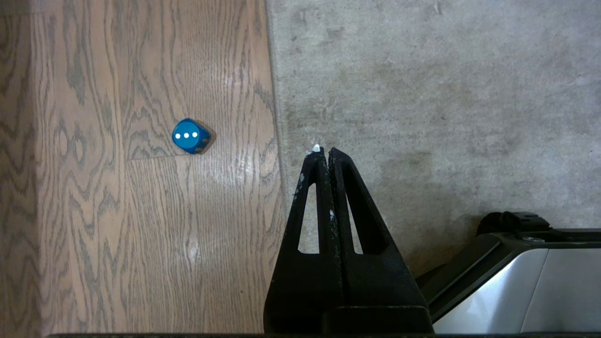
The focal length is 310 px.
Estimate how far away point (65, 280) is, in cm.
57.9
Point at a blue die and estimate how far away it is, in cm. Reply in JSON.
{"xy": [190, 135], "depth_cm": 51.7}
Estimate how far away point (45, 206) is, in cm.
57.9
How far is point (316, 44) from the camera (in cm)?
56.1
